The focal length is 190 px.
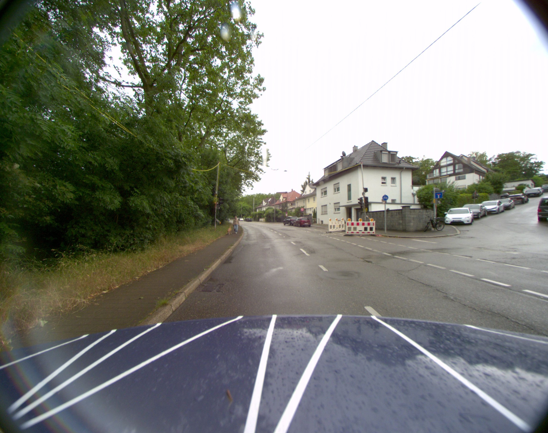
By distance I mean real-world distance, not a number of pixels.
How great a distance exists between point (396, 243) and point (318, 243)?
4325 mm

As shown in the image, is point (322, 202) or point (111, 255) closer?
point (111, 255)

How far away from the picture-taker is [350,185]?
1040 inches

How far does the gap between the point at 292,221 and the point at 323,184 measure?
27.4 feet

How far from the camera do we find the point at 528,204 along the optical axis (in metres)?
29.6

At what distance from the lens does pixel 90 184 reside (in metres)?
4.48

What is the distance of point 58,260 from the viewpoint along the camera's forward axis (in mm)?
5004

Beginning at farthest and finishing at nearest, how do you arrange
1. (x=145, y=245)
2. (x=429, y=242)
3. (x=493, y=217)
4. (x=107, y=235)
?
(x=493, y=217), (x=429, y=242), (x=145, y=245), (x=107, y=235)

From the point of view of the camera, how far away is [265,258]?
7.95 m

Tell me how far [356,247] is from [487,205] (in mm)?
27908

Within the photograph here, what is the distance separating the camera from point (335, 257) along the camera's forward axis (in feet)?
25.8

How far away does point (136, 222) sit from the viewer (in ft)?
23.0

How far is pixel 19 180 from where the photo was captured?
151 inches

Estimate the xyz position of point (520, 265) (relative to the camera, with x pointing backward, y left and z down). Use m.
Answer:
(-5.73, -7.31, 1.39)

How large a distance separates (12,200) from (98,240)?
268cm

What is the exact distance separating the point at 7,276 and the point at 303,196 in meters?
57.1

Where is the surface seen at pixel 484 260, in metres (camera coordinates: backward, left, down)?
(-6.45, -7.02, 1.41)

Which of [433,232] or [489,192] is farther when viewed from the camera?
[489,192]

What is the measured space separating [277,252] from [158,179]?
5612 mm

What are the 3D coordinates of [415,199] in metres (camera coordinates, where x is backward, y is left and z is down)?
(-25.44, -18.60, -2.49)

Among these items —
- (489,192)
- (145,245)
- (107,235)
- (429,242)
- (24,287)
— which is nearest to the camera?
(24,287)

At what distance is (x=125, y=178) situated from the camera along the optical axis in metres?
6.61

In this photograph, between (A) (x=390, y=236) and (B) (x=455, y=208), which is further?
(B) (x=455, y=208)
